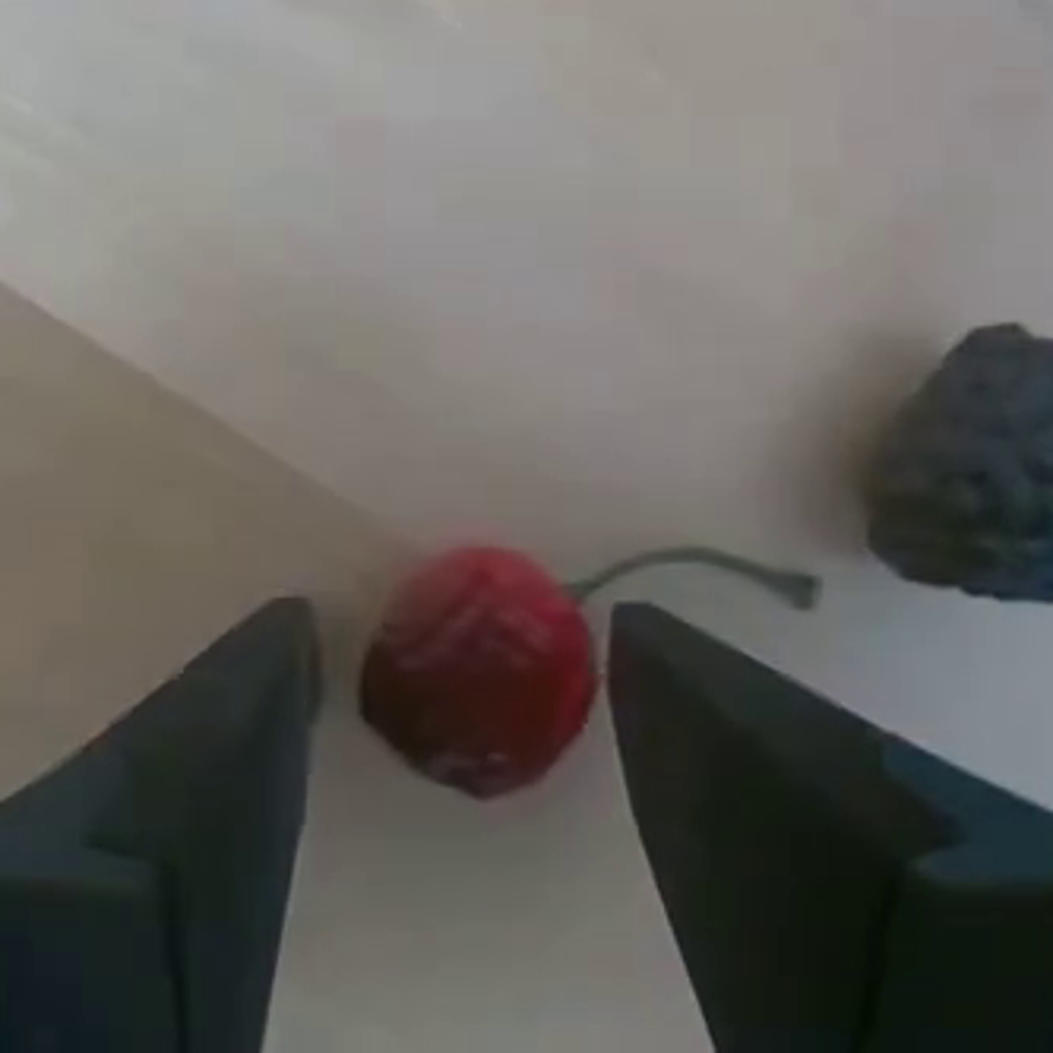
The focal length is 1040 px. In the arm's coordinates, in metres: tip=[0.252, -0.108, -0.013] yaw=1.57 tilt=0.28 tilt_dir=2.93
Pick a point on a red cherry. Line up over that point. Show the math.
Red cherry: pixel (479, 668)
Going straight down, the gripper lands at: (484, 658)
Error right in the image ≈ -0.002 m
Error up in the image ≈ 0.002 m
Image right, in the arm's axes = (cos(yaw), sin(yaw)) = (cos(1.57), sin(1.57)) = (0.001, 1.000)
Image up, in the arm's axes = (-sin(yaw), cos(yaw)) = (-1.000, 0.001)
Move = error right × image right + error up × image up = -0.002 × (0.001, 1.000) + 0.002 × (-1.000, 0.001) = (-0.002, -0.002) m
Goal = tip + move = (0.252, -0.108) + (-0.002, -0.002) = (0.250, -0.110) m
Length of the move = √((-0.002)² + (-0.002)²) = 0.003 m
Lined up before moving (within 0.02 m)? 0.003 < 0.02, so yes
